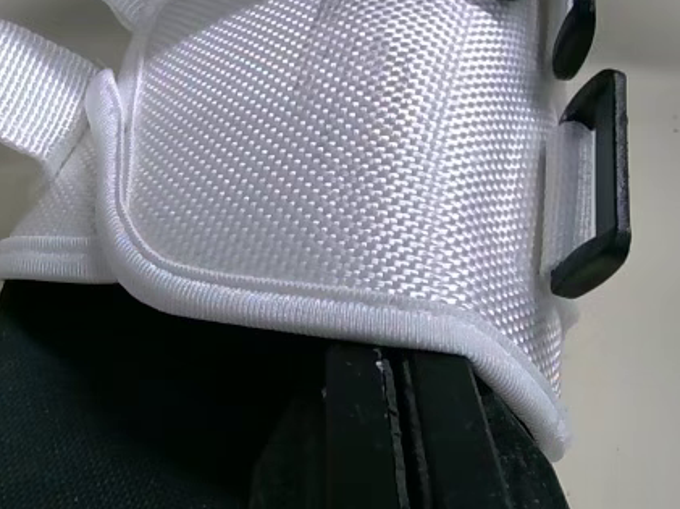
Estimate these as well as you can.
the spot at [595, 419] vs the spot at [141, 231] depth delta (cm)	2.5
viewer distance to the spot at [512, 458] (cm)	6.6
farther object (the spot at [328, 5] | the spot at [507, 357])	spot at [328, 5]
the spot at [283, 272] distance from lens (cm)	7.8
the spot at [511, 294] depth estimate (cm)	8.5
